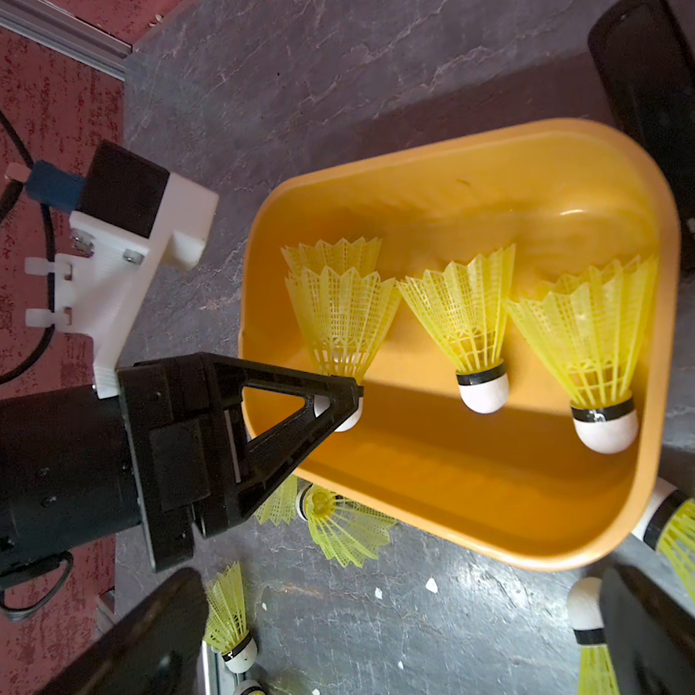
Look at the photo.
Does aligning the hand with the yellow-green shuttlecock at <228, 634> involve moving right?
no
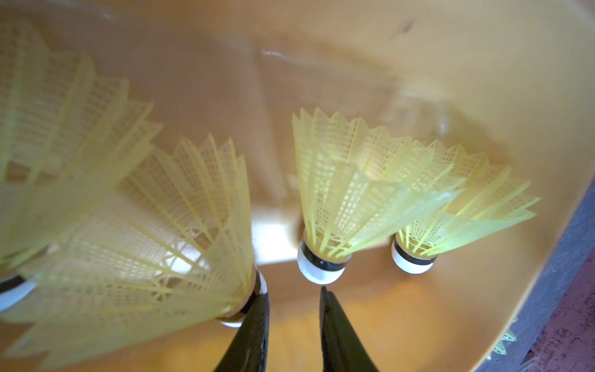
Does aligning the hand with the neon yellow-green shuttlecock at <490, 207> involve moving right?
yes
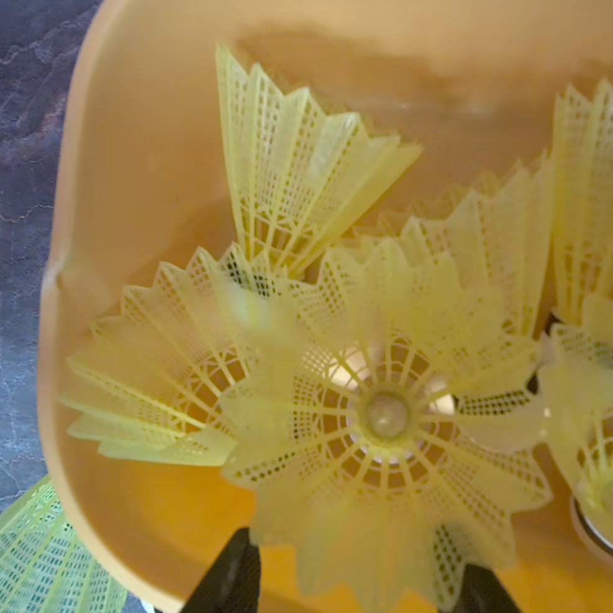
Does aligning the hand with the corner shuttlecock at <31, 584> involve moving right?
no
